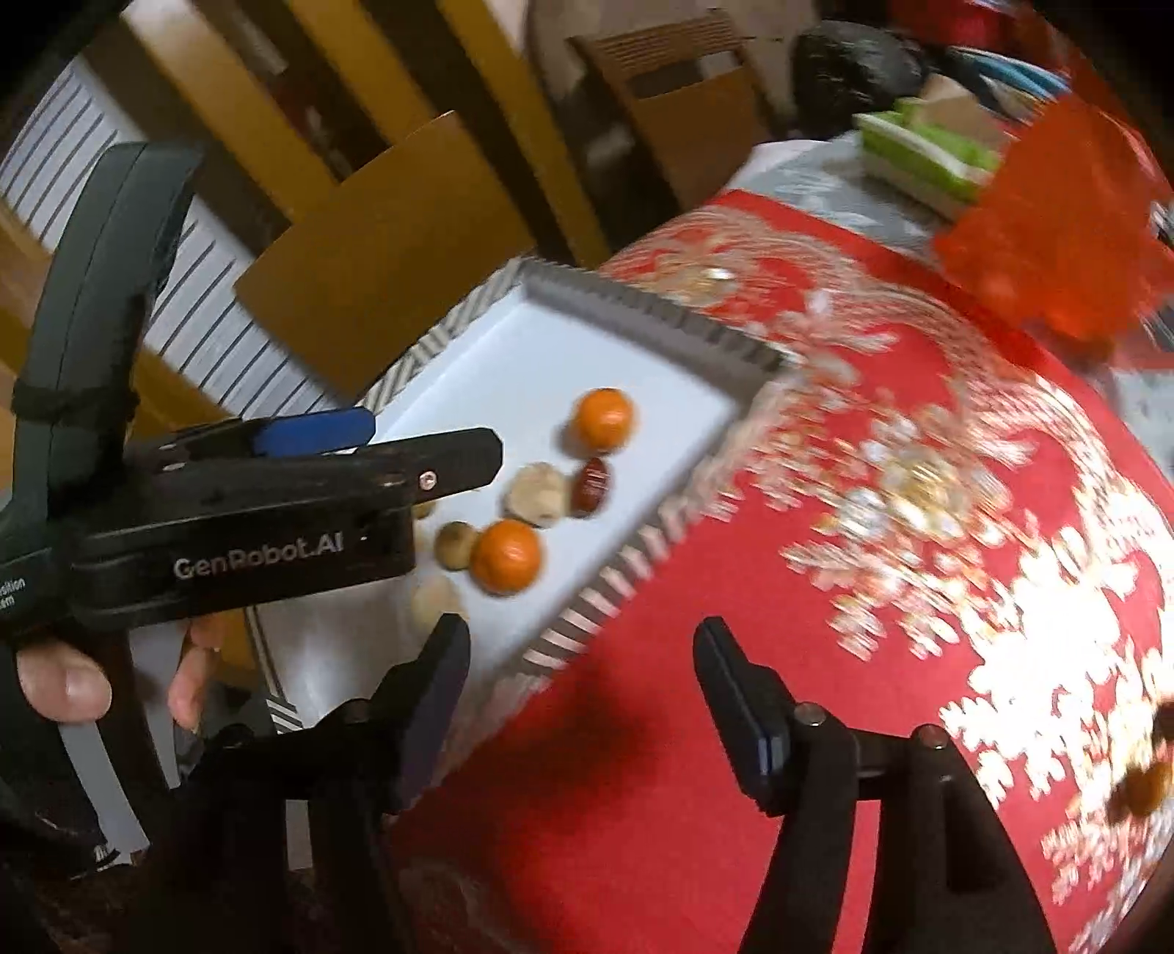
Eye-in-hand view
Q: How wide must the gripper open to fit around the orange at 507,555? Reply in plain English.
A: Maybe 0.032m.
Q: What is the depth value of the red cloth at 601,826? Reply in plain English.
A: The depth is 0.158m.
